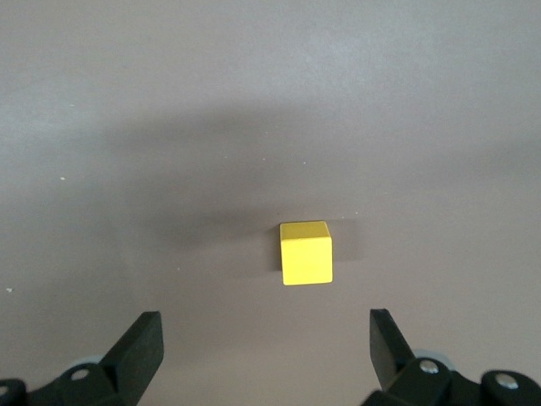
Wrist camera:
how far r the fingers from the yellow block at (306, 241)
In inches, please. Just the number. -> 7.6
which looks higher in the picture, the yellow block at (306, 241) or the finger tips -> the yellow block at (306, 241)
